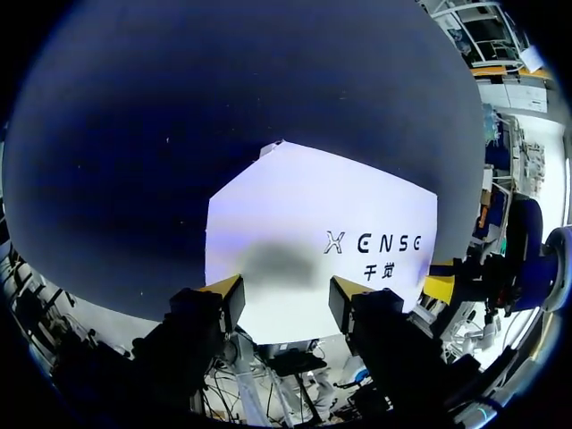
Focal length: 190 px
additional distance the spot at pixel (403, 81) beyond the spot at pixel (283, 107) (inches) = 1.2
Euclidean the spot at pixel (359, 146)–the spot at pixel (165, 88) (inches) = 7.1
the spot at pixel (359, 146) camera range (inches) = 6.5
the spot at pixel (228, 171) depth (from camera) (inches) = 5.4
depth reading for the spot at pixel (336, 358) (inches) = 63.0
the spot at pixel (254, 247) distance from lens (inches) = 4.7
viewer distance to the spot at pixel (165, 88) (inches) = 4.0
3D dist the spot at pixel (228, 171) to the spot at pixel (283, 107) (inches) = 2.7
